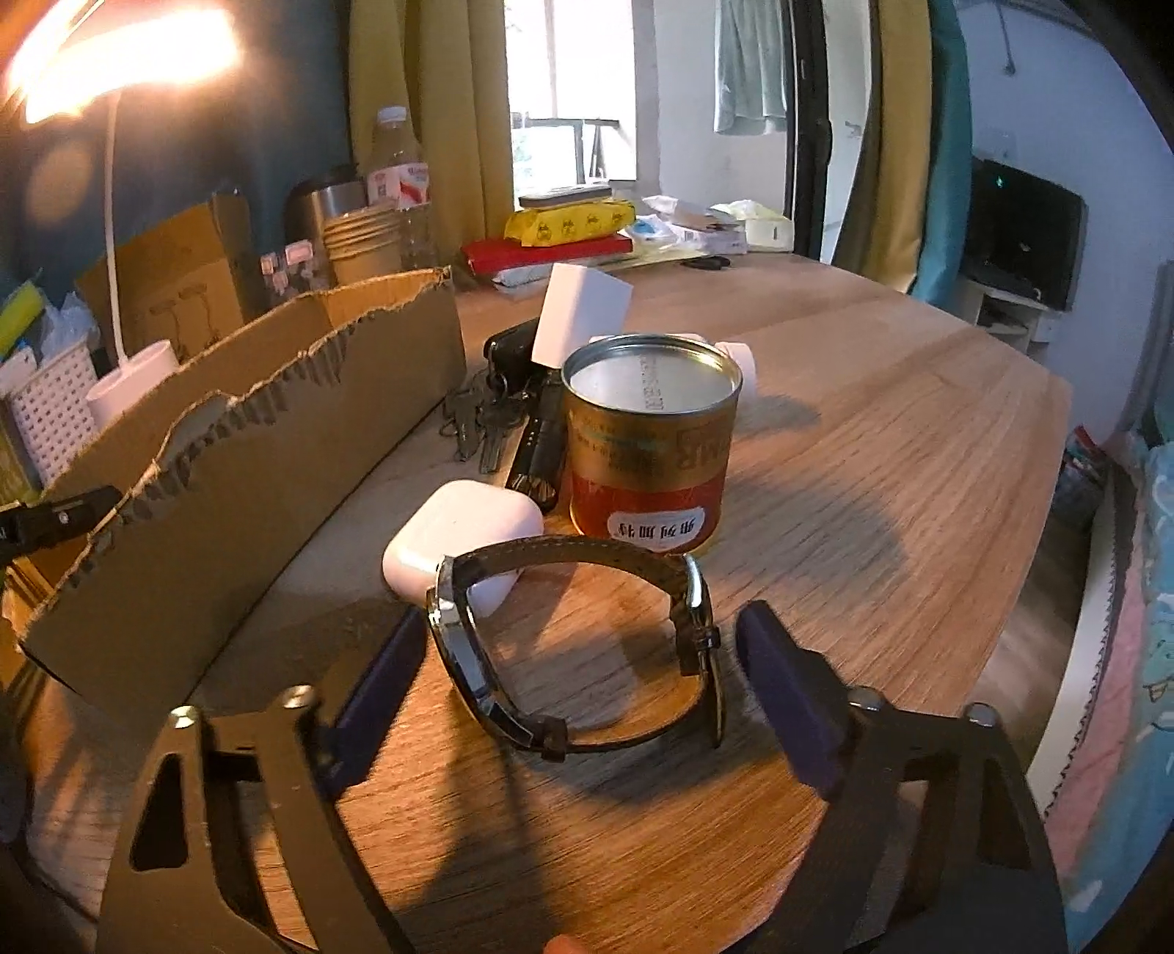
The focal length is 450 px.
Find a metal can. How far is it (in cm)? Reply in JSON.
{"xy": [650, 402], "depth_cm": 12.1}
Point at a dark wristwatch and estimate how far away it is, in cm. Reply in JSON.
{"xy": [674, 574], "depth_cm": 11.2}
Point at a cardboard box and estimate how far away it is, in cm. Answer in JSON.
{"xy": [254, 465], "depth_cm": 12.7}
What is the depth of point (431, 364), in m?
0.23
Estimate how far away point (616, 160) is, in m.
1.90
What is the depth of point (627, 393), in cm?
12.4
